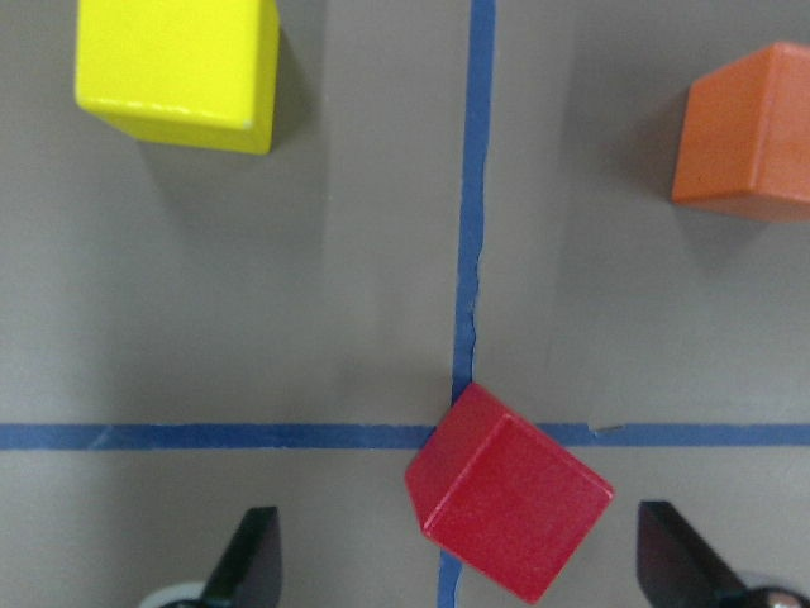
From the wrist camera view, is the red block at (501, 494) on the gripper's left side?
No.
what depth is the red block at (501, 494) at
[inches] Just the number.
8.4
